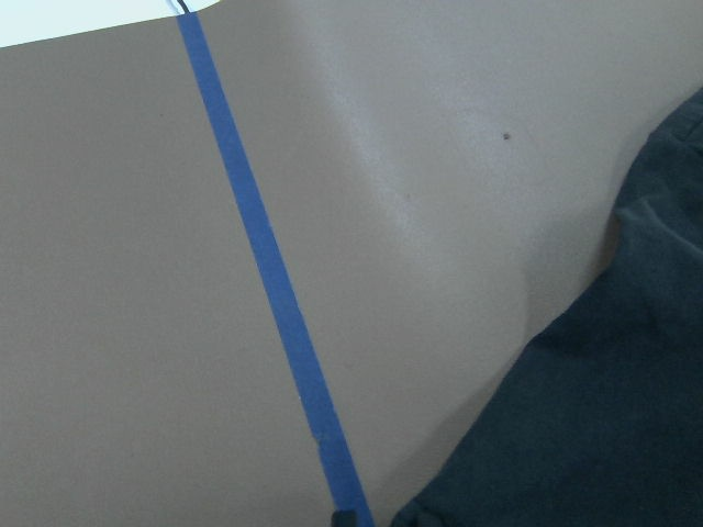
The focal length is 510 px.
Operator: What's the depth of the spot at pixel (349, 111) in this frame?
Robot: 9.2 inches
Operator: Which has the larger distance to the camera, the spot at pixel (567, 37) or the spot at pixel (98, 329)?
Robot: The spot at pixel (567, 37)
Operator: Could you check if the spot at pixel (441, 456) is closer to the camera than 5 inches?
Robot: No
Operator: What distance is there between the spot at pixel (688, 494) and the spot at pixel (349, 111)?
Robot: 7.8 inches
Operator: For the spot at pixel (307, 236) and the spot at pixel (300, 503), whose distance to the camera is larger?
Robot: The spot at pixel (307, 236)
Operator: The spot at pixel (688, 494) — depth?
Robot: 6.7 inches
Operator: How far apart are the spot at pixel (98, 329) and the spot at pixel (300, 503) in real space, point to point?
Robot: 3.7 inches
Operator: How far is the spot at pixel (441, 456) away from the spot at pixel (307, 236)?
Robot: 3.8 inches
